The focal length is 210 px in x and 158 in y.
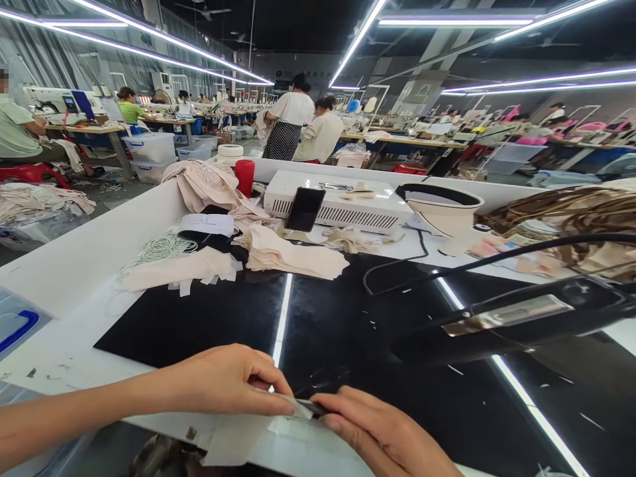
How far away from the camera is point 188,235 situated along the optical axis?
0.435 metres

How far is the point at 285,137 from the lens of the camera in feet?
7.007

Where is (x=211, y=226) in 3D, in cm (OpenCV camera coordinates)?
(-25.6, -4.1, 46.4)

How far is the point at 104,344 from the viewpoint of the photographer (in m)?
0.209

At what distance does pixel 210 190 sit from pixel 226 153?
10.45 inches

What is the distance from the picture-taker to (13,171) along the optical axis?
2.855ft

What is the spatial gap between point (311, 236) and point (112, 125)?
2.509 m

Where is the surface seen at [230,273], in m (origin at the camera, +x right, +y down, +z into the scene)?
(-0.169, 0.094, 0.386)

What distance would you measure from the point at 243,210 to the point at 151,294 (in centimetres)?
35.9

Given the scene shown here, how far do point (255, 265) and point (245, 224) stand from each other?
0.572 ft

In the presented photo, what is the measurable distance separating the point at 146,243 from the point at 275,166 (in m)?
0.599

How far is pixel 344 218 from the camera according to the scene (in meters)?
0.653

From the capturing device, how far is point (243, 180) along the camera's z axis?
63.4cm

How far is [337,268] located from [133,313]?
416 millimetres

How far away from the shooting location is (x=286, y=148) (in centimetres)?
224.4

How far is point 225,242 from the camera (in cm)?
46.8

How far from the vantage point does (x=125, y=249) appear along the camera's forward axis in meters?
0.329

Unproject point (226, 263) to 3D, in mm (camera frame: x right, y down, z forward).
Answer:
(-182, 68, 394)
